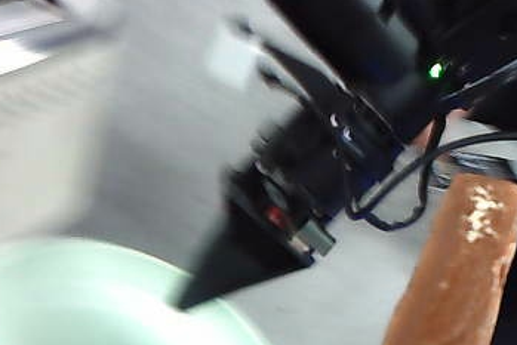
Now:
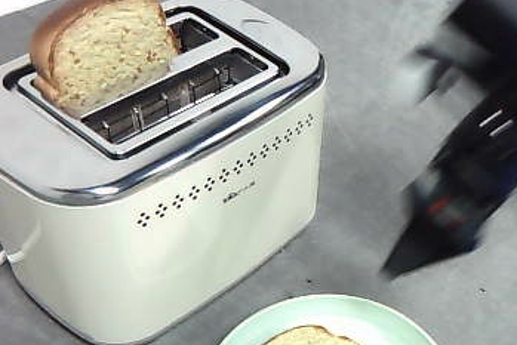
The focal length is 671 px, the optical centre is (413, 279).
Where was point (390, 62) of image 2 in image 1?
[191, 50]
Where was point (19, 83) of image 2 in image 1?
out of view
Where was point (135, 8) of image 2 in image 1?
out of view
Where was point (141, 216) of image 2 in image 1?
out of view
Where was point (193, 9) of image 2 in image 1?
out of view
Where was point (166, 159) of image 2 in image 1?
out of view
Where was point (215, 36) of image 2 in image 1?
out of view
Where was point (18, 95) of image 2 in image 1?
out of view
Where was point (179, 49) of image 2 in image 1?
out of view
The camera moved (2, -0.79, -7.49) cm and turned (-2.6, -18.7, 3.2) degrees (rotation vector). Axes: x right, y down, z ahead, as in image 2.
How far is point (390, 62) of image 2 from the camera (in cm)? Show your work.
Same point in image 1: (191, 50)
Lens distortion: small
Corrected for the turn = (191, 50) rotated by (2.6, 18.7, -3.2) degrees = (403, 35)
Shift in y = 35 - 62 = -27 px
Pixels from centre = 35 - 279 = -244 px
Depth = (focal length * move down - pixels from centre * move ahead) / shift = (671 * (-0.79) - (-244) * (-7.49)) / (-27) = (-530.09 - 1827.56) / (-27) = -2357.65 / (-27) = 87.3 cm
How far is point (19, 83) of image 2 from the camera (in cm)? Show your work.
Same point in image 1: out of view, so can't triangulate
Estimated depth ~ 44.9 cm
